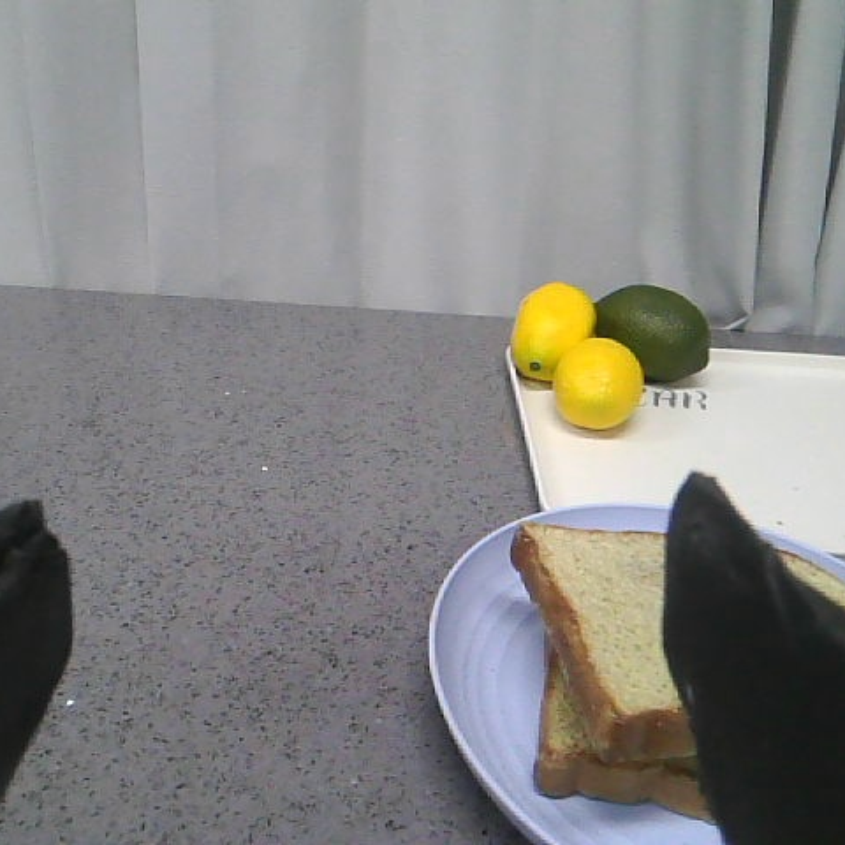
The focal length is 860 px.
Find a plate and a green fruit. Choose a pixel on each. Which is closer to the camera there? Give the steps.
Plate: pixel (486, 629), depth ≈ 39.0 cm
Green fruit: pixel (646, 317), depth ≈ 62.6 cm
Compare the depths: 39.0 < 62.6
Closer to the camera: plate
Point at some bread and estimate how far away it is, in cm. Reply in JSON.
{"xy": [595, 581], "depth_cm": 34.8}
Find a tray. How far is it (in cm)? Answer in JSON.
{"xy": [828, 448], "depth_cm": 58.1}
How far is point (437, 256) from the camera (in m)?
0.752
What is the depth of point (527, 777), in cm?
32.2
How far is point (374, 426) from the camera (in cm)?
57.4
